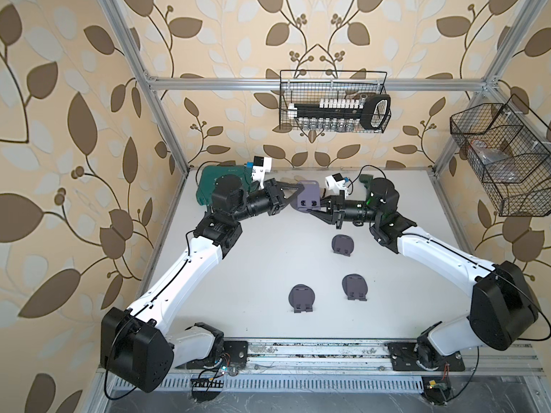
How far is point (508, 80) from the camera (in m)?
0.869
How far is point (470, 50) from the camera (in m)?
0.856
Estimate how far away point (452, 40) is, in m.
0.834
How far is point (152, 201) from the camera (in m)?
1.012
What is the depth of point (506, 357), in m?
0.762
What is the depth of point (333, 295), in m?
0.863
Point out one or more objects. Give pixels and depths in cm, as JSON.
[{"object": "grey phone stand", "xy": [301, 297], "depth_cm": 85.5}, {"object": "aluminium front rail", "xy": [261, 358], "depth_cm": 76.9}, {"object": "plastic bag in basket", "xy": [500, 166], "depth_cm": 71.3}, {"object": "grey phone stand", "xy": [354, 285], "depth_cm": 88.0}, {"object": "socket set in basket", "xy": [371, 111], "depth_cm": 84.7}]
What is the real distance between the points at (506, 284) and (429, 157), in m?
0.888
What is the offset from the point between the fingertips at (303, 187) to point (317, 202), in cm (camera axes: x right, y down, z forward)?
3.7, 3.9, -0.3
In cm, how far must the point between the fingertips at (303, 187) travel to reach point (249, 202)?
14.7
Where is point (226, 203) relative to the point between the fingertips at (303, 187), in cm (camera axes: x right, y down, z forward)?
-16.1, 3.5, -14.2
